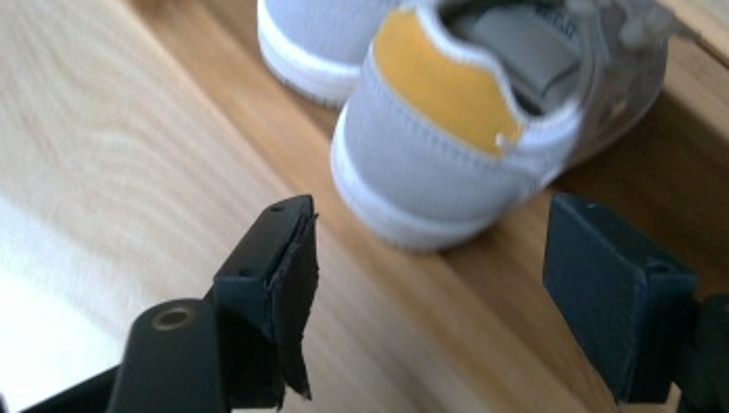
distance from camera to point x=208, y=99	17 cm
point x=57, y=59 to point x=229, y=107 straight line	6 cm
lens-to-point x=533, y=302 distance	16 cm
